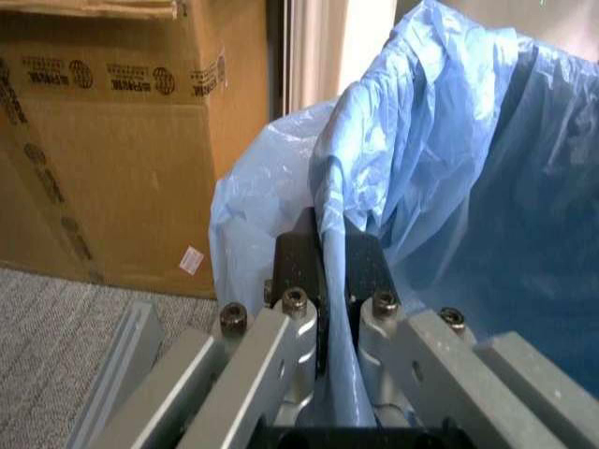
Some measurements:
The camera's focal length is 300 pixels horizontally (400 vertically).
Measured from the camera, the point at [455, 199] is 18.4 cm away.
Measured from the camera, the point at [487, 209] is 19.8 cm away.
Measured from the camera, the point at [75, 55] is 35.9 cm away.
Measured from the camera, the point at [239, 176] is 18.1 cm away.
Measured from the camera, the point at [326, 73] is 63.5 cm away.
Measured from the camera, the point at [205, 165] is 42.4 cm away.
